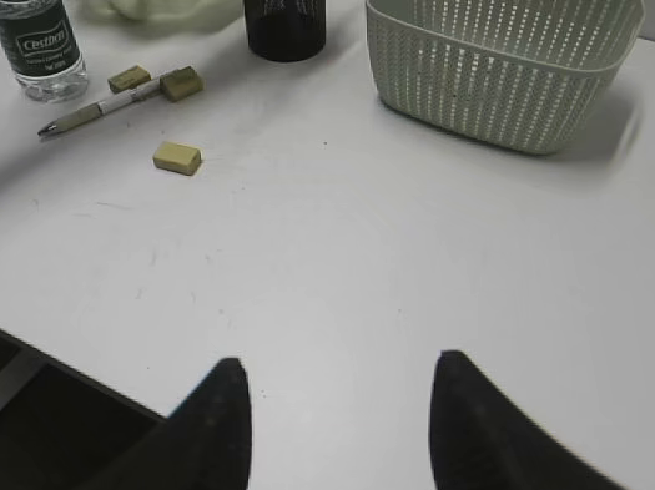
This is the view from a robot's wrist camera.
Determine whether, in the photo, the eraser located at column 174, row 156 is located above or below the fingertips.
above
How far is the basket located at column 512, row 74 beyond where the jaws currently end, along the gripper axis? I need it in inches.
around 14.6 in
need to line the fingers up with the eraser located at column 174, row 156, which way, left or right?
left
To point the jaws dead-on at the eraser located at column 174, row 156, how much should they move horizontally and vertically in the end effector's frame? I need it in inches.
5.1 in to the left / 1.7 in down
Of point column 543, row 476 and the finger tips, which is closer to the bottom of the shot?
point column 543, row 476
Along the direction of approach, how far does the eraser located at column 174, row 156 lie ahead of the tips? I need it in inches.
around 15.5 in
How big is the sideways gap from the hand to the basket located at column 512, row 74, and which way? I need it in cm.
13.1 cm to the right
